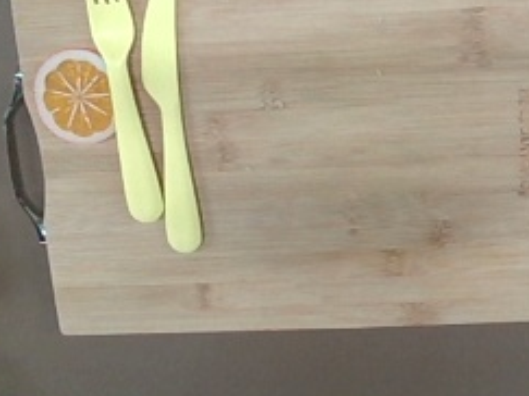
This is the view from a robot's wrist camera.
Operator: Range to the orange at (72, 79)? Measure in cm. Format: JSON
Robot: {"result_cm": 50.4}
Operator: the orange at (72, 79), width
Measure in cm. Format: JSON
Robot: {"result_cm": 4.3}
